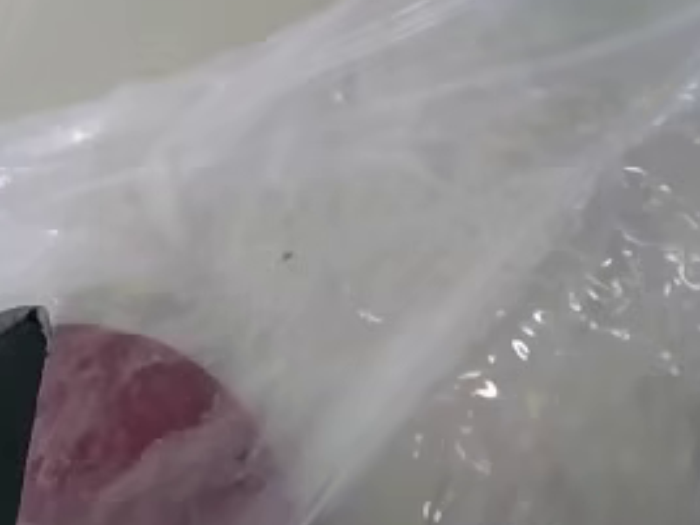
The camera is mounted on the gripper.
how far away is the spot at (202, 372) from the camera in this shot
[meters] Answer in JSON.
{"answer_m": 0.138}
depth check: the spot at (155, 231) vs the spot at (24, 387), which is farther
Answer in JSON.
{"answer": "spot at (155, 231)"}
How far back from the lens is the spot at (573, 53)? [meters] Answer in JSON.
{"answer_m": 0.126}
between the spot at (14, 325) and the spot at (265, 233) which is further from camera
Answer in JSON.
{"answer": "spot at (265, 233)"}
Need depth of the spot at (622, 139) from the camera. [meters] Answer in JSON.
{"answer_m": 0.112}
